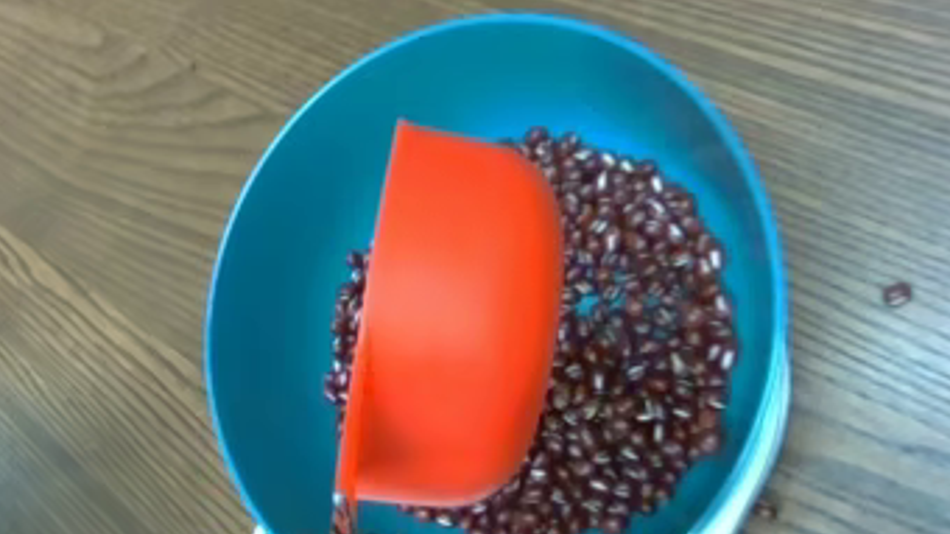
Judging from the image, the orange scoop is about 5.7 cm long.
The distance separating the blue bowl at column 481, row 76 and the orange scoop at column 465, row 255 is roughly 15.9 cm.
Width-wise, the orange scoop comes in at 2.9 cm.
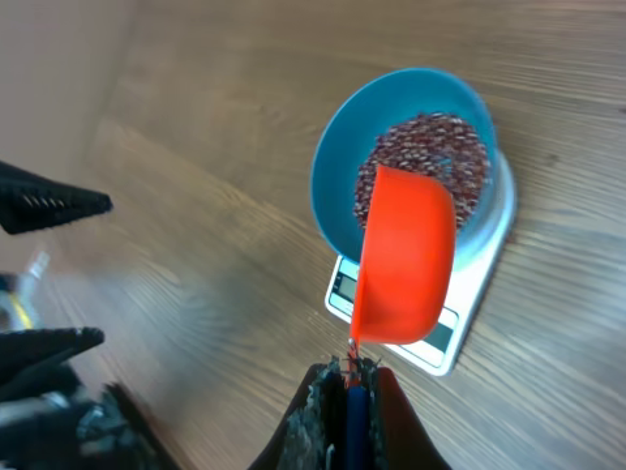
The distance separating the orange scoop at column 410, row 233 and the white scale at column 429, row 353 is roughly 28.4 cm.
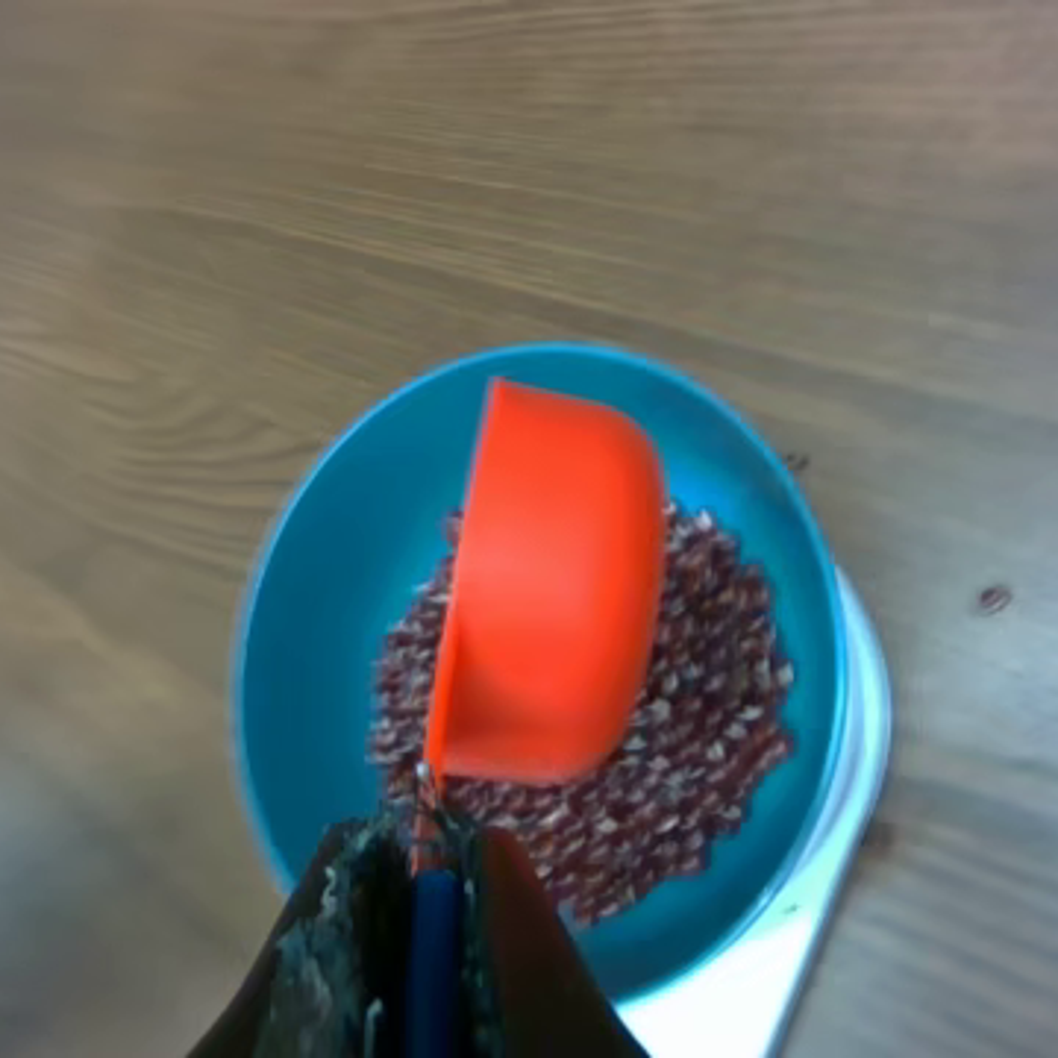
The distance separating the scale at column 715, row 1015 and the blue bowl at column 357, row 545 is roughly 17.0 cm.
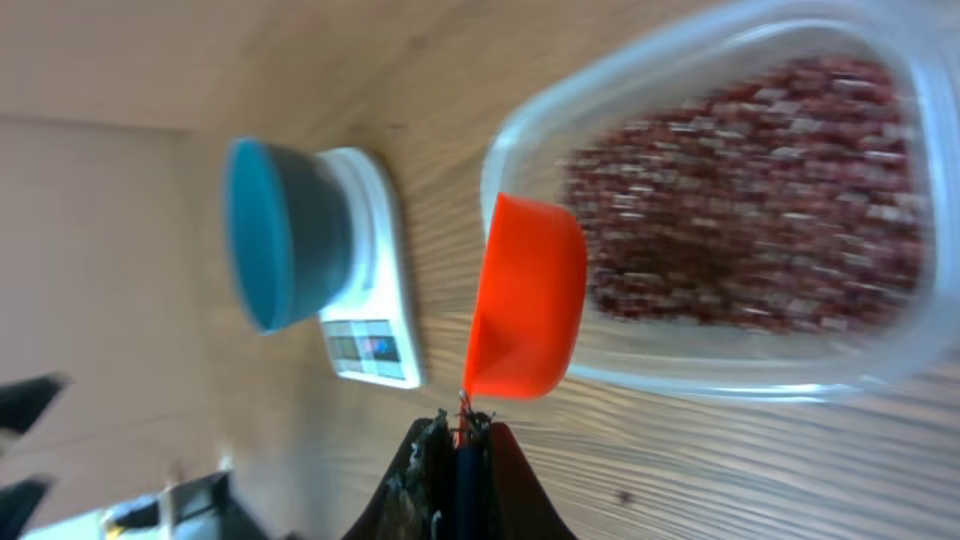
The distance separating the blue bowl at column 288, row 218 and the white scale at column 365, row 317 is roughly 12.6 cm.
